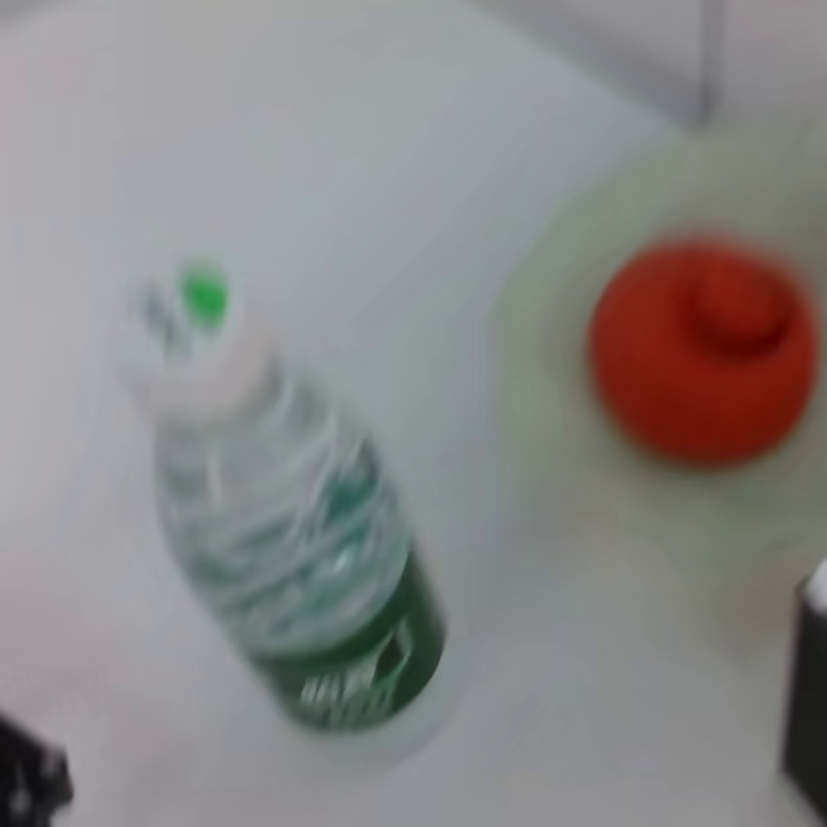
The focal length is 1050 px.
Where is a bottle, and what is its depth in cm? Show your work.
Position in the image: (286, 527)
Endpoints: (170, 549), (374, 450)
Size in pixels = √((374 - 170)² + (549 - 450)²) = 227 px
Physical size ≈ 5.4 cm
Distance from the camera = focal length × physical size / size in pixels = 1050 × 5.4 / 227 = 25.0 cm
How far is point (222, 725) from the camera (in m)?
0.357
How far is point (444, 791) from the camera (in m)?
0.334
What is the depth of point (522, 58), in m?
0.576
